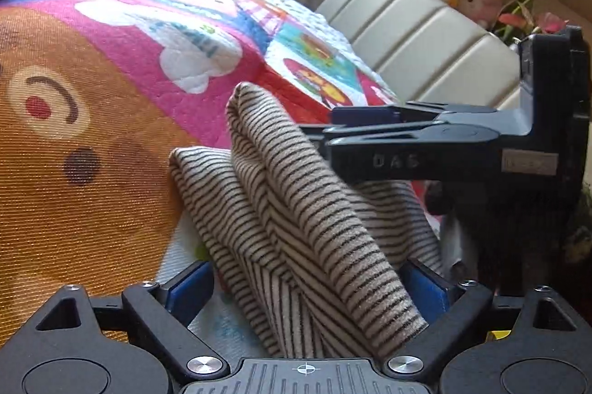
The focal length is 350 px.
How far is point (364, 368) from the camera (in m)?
0.064
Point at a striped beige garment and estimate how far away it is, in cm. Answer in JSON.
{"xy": [304, 250], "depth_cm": 13.5}
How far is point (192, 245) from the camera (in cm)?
16.2
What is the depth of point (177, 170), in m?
0.180
